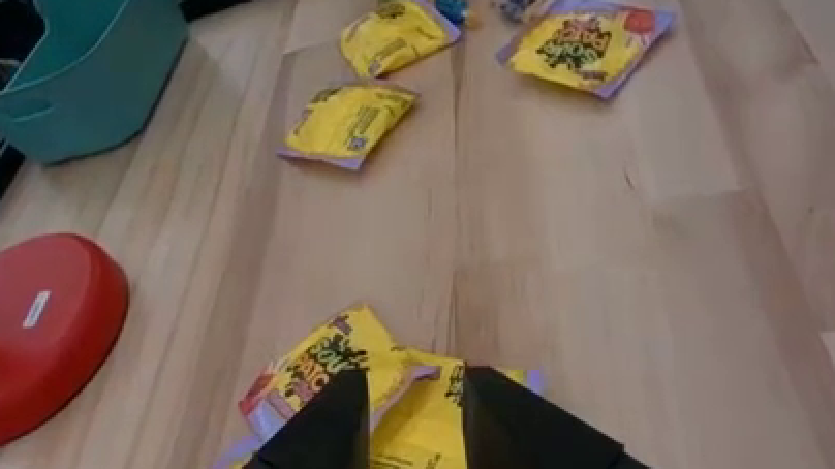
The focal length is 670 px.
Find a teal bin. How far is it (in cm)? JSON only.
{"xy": [73, 106], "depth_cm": 50.4}
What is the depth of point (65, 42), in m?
0.631
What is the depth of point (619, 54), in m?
0.378
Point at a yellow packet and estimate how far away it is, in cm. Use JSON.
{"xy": [404, 32], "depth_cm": 47.5}
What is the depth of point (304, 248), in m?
0.381
